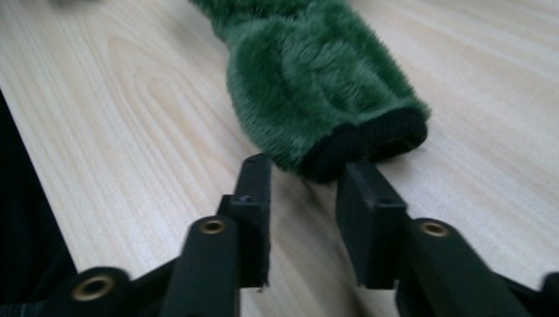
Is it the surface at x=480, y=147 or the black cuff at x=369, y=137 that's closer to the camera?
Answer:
the black cuff at x=369, y=137
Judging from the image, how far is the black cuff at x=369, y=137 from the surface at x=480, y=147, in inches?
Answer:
2.3 inches
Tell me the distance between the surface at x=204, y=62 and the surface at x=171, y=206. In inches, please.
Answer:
3.1 inches
